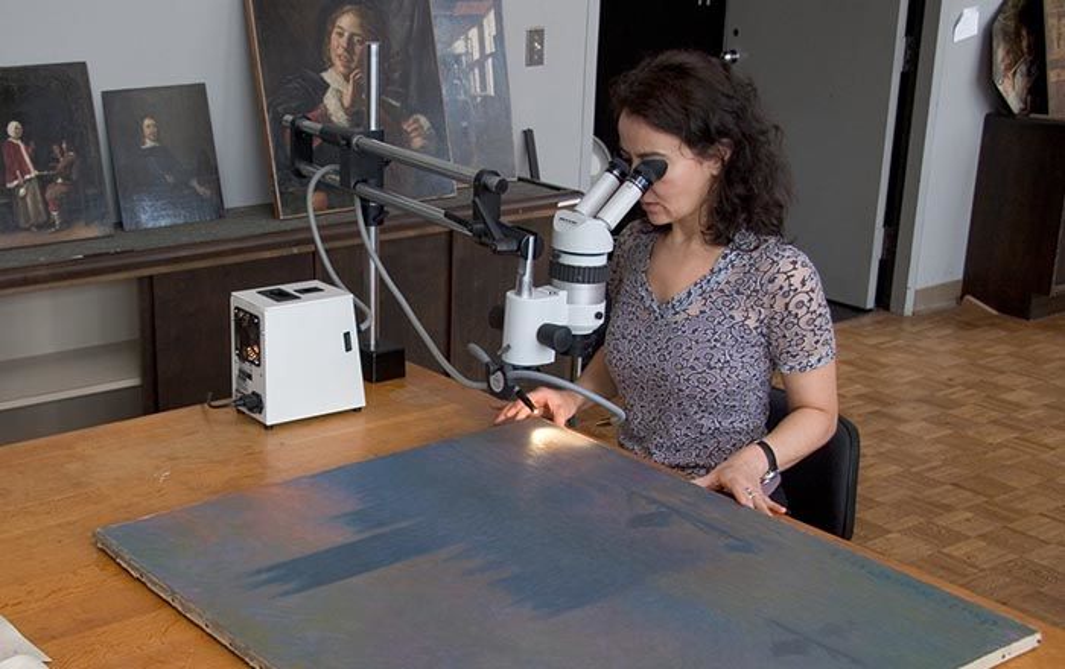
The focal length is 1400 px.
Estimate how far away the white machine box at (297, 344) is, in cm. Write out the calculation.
Edges: (297, 282), (297, 421)
Physical span ≈ 20.7 cm
Apparent span = 421 - 282 = 139 px
Depth = focal length · physical span / apparent span = 1400 · 20.7 / 139 = 208.5 cm
